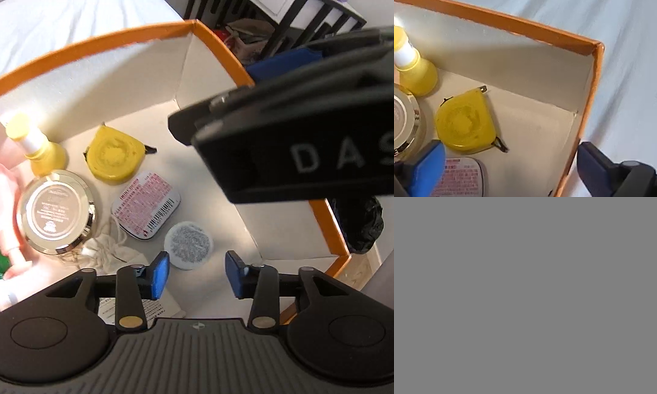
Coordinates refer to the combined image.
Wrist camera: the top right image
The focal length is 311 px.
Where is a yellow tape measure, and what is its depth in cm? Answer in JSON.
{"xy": [467, 121], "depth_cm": 26.7}
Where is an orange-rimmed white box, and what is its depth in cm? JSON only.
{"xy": [450, 11], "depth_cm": 23.2}
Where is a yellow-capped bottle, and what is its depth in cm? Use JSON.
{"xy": [411, 63], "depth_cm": 27.3}
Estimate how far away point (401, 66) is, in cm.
27.2
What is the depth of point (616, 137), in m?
0.291
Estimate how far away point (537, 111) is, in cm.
30.2
